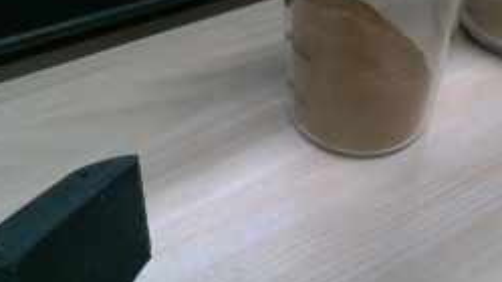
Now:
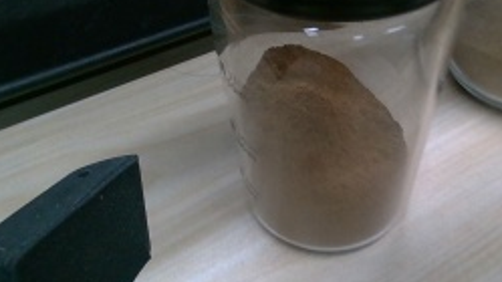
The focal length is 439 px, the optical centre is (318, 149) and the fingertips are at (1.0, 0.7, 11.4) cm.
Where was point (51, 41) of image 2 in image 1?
out of view
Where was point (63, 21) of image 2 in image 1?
out of view
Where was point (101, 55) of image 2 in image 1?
[148, 1]
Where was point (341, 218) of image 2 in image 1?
[373, 125]
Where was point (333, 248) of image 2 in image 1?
[366, 152]
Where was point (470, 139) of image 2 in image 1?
[480, 77]
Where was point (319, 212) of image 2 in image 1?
[355, 118]
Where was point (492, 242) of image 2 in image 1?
[500, 153]
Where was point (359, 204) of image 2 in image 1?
[388, 113]
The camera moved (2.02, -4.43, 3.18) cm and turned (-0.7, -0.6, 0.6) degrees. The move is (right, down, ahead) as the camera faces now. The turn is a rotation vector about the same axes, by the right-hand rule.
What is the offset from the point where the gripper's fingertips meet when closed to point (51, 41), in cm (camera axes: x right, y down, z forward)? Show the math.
Match in image 1: out of view, so can't triangulate
Depth ≈ 24.3 cm
Right of the camera ≈ -14.9 cm
Down from the camera ≈ -6.1 cm
Offset = (right, down, depth) - fingertips = (-14.9, -6.1, 24.3) - (1.0, 0.7, 11.4) = (-15.9, -6.8, 12.9) cm
If I closed now, would that point be between the fingertips? no
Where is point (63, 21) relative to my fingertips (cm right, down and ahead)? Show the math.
Match in image 1: out of view, so can't triangulate
Depth ≈ 25.4 cm
Right of the camera ≈ -14.9 cm
Down from the camera ≈ -7.5 cm
Offset = (right, down, depth) - fingertips = (-14.9, -7.5, 25.4) - (1.0, 0.7, 11.4) = (-15.9, -8.2, 14.0) cm
If I closed now, would that point be between the fingertips? no
